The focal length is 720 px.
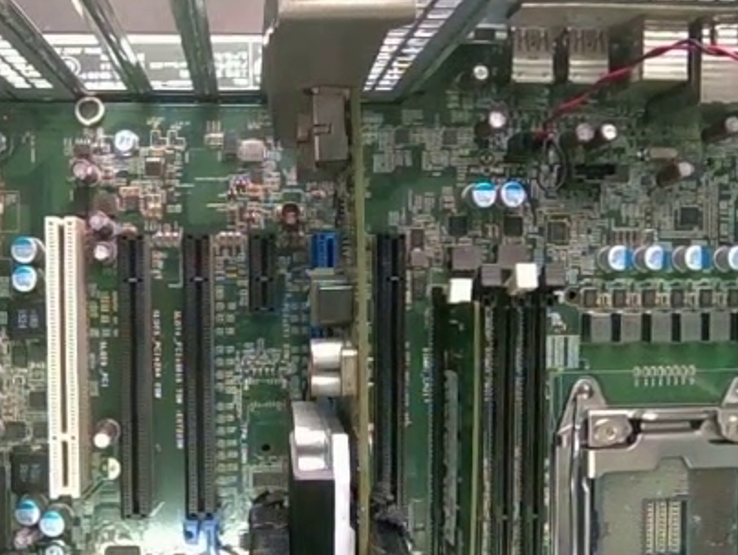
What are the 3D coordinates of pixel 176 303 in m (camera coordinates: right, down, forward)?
(-0.062, 0.008, 0.228)

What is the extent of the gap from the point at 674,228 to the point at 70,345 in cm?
20.2

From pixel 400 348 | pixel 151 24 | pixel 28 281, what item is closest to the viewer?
pixel 151 24

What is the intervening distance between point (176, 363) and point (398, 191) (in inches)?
3.60

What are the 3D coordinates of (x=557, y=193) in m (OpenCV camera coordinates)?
(0.062, -0.028, 0.248)

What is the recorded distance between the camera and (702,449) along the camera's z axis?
0.827ft

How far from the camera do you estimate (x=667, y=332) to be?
0.251m

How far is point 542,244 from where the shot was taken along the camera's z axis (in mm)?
248

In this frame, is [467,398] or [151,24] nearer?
[151,24]

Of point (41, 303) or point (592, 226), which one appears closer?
point (41, 303)

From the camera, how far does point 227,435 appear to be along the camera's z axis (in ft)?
0.755

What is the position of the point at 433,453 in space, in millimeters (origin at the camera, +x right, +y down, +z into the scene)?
(21, 58, 239)

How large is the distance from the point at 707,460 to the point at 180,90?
0.694ft

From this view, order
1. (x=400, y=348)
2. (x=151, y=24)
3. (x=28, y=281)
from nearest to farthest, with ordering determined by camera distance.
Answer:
(x=151, y=24) → (x=28, y=281) → (x=400, y=348)

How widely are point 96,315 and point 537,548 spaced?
165 mm

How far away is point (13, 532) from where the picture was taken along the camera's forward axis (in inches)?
8.37

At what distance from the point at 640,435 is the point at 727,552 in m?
0.054

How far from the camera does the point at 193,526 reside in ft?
0.719

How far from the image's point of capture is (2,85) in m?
0.203

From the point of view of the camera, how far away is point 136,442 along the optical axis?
0.224 m

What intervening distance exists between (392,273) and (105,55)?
0.354 ft

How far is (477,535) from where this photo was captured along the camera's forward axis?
241mm

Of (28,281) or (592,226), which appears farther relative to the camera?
(592,226)
